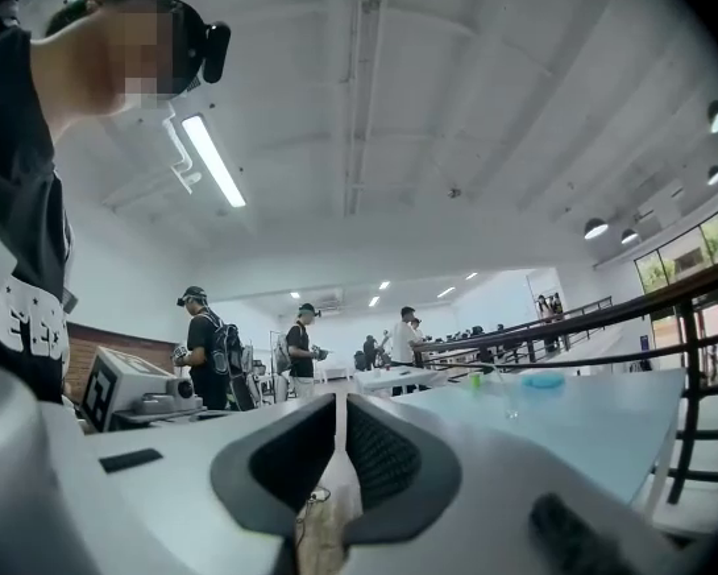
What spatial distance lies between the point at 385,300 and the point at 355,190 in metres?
3.11

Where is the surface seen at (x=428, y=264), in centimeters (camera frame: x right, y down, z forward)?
(122.9, -41.0, 347.9)

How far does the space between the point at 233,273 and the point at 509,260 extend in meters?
5.38

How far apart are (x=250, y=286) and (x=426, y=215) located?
135.74 inches

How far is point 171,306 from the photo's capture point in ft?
8.19

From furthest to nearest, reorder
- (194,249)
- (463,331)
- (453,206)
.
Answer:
(463,331) → (453,206) → (194,249)

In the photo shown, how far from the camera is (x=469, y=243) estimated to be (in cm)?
372.0

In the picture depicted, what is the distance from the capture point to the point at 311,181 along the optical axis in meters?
2.84

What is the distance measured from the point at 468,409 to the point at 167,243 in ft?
14.16

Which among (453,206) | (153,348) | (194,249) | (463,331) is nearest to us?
(153,348)

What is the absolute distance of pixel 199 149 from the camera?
1.34m

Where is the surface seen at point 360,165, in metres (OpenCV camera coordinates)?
(0.046, -1.747, 2.667)

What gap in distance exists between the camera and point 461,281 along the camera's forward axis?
5453 millimetres

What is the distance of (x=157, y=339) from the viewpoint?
2124mm

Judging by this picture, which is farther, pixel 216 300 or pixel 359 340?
pixel 359 340

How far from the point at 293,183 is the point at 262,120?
1069 millimetres

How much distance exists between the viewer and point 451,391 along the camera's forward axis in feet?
3.77

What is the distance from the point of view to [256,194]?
9.064 ft

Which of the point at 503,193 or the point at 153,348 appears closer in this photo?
the point at 153,348

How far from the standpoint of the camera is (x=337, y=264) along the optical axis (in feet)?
10.77

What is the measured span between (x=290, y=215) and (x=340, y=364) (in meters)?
3.75

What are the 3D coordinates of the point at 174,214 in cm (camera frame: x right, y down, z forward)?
(-295.7, -126.3, 241.6)

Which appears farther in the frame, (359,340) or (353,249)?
(359,340)
